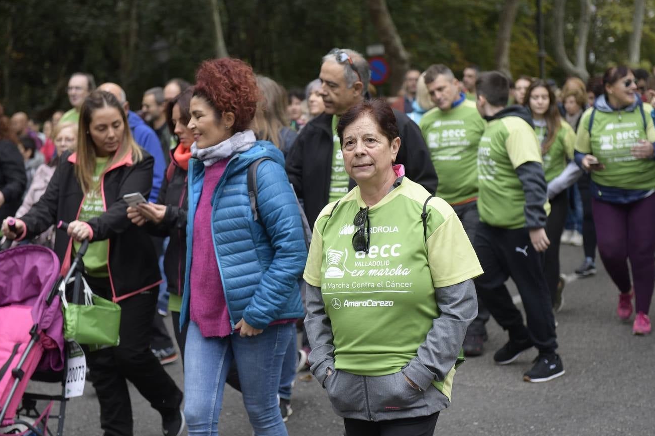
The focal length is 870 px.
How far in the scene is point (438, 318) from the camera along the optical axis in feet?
10.2

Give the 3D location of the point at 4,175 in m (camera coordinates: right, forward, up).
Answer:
(-2.95, 7.96, 0.39)

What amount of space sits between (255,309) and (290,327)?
459 mm

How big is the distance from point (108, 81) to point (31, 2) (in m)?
3.88

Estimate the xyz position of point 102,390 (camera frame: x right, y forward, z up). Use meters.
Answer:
(-1.25, 4.87, -0.96)

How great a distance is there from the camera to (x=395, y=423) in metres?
3.14

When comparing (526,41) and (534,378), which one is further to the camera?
(526,41)

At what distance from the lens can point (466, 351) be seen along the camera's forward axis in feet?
22.5

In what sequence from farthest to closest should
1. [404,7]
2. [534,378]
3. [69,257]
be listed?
[404,7], [534,378], [69,257]

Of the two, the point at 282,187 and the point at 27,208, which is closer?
the point at 282,187

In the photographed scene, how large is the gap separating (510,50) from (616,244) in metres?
27.4

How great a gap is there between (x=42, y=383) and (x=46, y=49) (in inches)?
943

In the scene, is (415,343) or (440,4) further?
(440,4)

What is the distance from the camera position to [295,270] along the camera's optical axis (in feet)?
12.7

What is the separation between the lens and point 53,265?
173 inches

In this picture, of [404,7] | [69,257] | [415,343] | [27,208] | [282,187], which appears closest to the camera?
[415,343]

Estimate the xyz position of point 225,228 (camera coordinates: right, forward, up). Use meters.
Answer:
(-0.46, 3.93, -0.05)

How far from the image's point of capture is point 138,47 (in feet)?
93.9

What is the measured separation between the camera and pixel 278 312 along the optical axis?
3864mm

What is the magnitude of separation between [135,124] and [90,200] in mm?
2488

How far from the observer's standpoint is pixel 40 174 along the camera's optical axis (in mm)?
8128

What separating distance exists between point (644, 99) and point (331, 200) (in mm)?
5675

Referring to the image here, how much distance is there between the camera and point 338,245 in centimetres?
326
